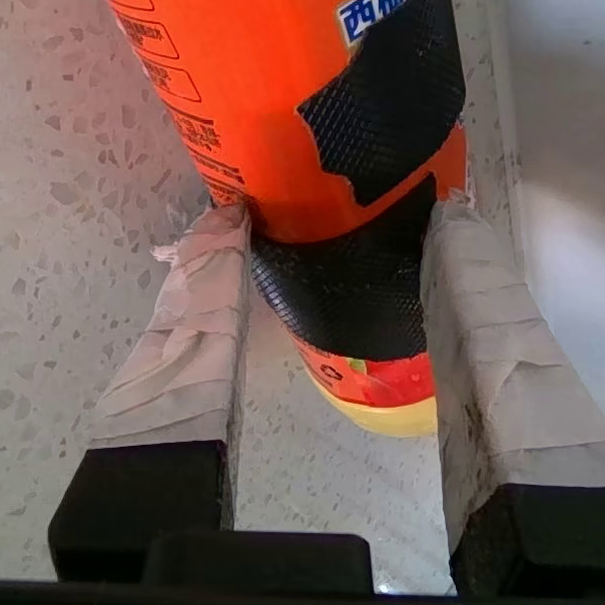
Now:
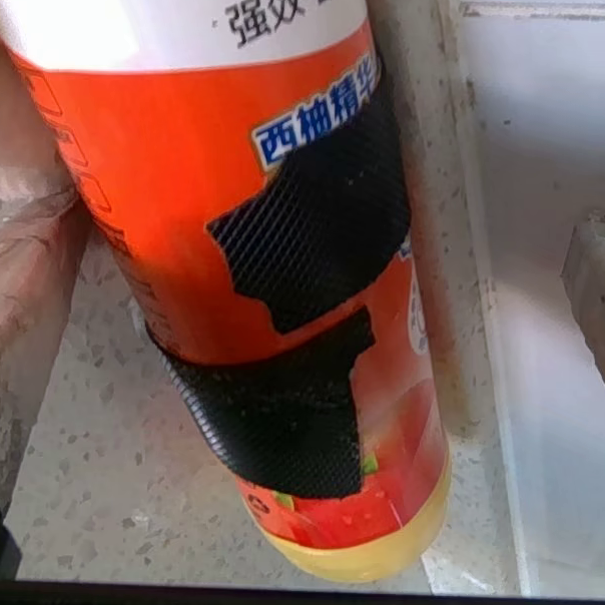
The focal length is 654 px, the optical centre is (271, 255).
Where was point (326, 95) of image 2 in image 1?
moved
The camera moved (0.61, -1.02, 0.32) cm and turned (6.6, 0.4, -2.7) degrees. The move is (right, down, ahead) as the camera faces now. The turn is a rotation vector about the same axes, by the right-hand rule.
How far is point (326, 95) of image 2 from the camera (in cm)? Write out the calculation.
In image 1: it moved, so can't triangulate
Depth ≈ 9.1 cm
